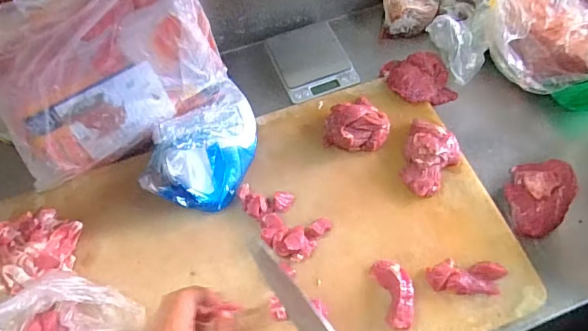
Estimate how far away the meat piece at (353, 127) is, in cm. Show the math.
Endpoints: (325, 124), (390, 124)
Real size ≈ 8.5 cm
Apparent size = 390 − 325 = 65 px
Focal length ≈ 450 px
Distance from the camera = focal length × real size / apparent size = 450 × 8.5 / 65 = 58.8 cm
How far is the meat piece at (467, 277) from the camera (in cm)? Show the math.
Endpoints: (425, 270), (505, 276)
Real size ≈ 8.8 cm
Apparent size = √((505 − 425)² + (276 − 270)²) = 80 px
Distance from the camera = focal length × real size / apparent size = 450 × 8.8 / 80 = 49.5 cm
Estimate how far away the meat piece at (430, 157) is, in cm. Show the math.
Endpoints: (425, 120), (425, 197)
Real size ≈ 9.5 cm
Apparent size = 197 − 120 = 77 px
Distance from the camera = focal length × real size / apparent size = 450 × 9.5 / 77 = 55.5 cm
